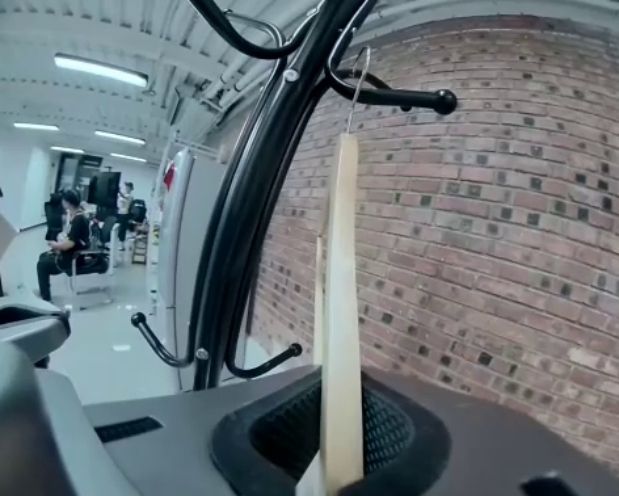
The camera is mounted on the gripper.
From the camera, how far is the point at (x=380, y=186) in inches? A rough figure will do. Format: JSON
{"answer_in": 30}
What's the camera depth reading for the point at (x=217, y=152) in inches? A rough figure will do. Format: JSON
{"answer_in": 82}
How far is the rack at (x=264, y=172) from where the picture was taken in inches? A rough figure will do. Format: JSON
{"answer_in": 6}
